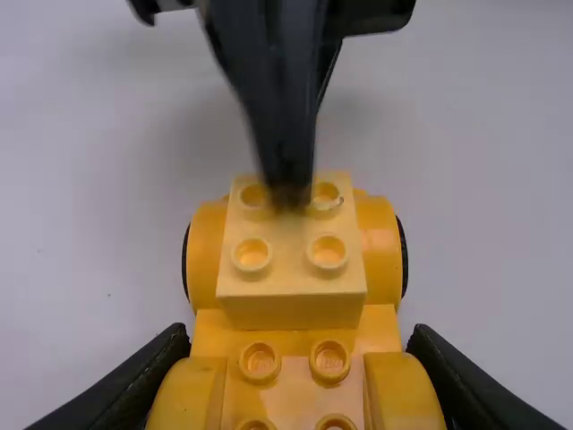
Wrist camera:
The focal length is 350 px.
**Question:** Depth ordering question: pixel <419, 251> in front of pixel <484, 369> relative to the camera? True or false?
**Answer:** False.

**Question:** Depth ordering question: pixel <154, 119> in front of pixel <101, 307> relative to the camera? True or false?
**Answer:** False.

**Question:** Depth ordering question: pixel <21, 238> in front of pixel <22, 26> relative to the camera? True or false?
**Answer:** True.

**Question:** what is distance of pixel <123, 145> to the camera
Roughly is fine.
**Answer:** 16 centimetres.

